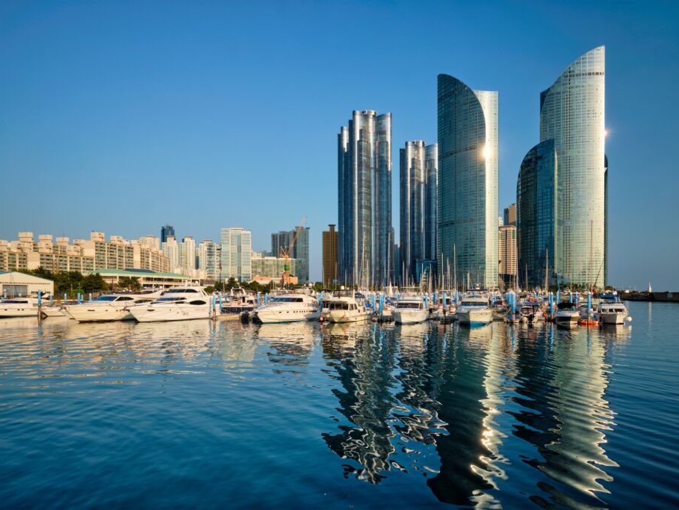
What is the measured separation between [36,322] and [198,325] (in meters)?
18.7

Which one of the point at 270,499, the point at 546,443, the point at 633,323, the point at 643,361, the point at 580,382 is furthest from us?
the point at 633,323

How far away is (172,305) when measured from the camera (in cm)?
5130

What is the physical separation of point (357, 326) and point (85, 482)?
40049 mm

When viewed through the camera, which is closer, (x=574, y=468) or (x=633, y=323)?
(x=574, y=468)

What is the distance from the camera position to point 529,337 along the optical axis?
38655 mm

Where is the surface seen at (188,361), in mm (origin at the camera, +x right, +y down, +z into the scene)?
(-8778, 6263, 25422)

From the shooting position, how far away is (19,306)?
5419cm

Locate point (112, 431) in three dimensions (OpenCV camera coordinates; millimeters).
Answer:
(-6863, 5379, 13275)

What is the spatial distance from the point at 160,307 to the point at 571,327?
4621 cm

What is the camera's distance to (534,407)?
52.1ft

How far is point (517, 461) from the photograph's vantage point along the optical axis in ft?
36.2

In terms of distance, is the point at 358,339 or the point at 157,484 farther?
the point at 358,339

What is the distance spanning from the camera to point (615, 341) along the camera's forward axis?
35.4 meters

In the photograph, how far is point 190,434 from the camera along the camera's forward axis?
1302 cm

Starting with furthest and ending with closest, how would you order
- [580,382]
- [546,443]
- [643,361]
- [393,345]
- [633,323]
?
[633,323] > [393,345] > [643,361] > [580,382] > [546,443]

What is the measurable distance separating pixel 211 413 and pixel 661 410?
1614 cm

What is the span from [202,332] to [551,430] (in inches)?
1331

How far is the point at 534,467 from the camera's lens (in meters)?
10.7

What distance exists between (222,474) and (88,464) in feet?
11.7

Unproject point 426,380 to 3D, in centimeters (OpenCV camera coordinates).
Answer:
(427, 612, 2074)

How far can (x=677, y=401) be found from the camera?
16.5m

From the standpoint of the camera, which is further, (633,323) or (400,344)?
(633,323)
